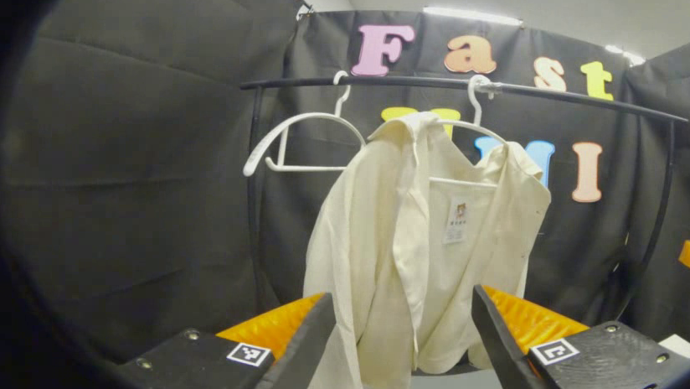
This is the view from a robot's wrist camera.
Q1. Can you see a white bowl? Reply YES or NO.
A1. NO.

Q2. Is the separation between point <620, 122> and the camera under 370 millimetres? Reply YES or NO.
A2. NO.

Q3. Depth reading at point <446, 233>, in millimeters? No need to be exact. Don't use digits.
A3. Four hundred twenty-one millimetres.

